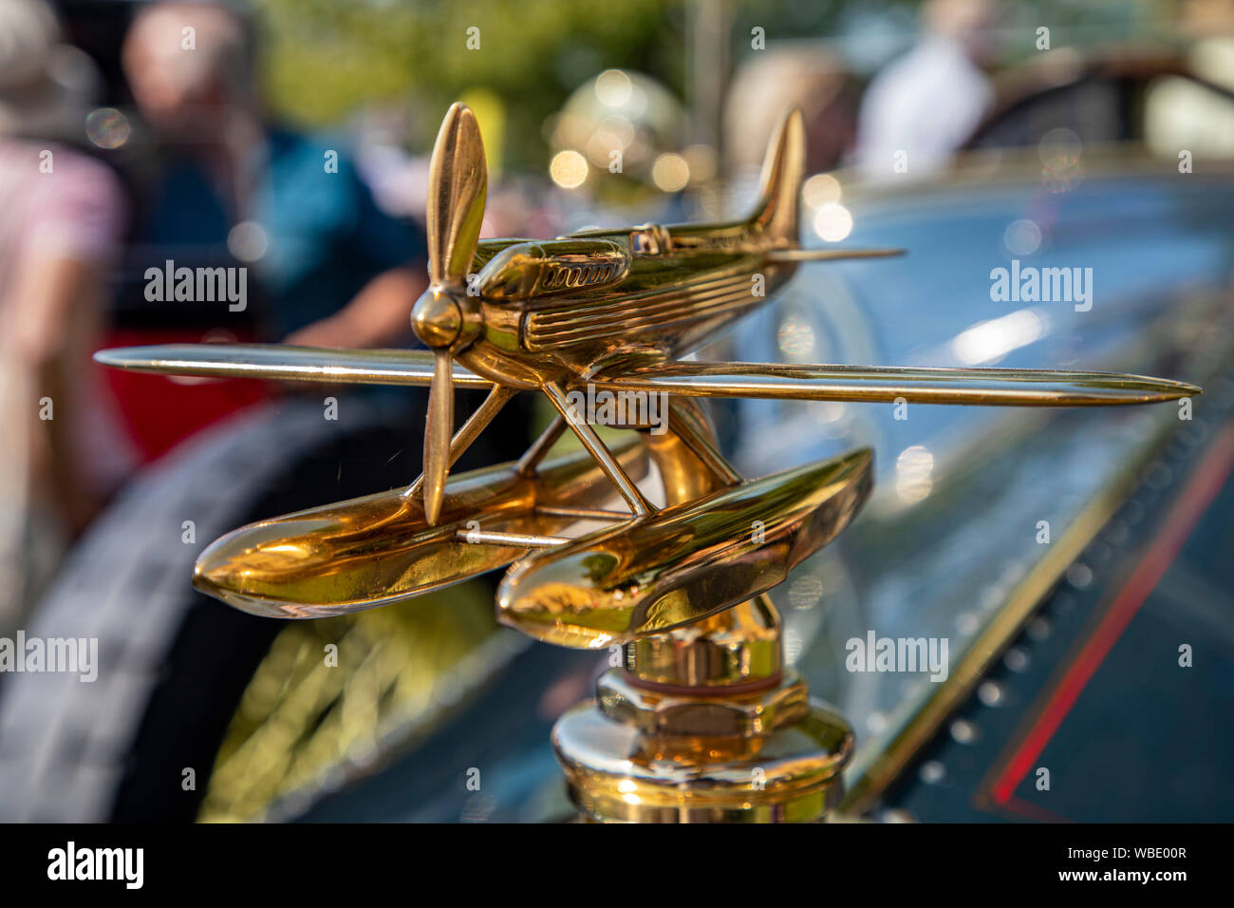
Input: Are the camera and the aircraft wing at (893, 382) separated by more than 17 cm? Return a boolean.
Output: true
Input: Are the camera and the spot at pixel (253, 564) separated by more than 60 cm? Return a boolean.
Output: false
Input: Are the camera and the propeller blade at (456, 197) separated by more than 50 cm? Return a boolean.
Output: false
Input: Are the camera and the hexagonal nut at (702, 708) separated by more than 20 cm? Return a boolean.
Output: true
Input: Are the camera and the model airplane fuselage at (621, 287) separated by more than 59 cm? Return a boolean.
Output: false
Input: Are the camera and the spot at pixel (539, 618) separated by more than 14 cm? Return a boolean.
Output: true
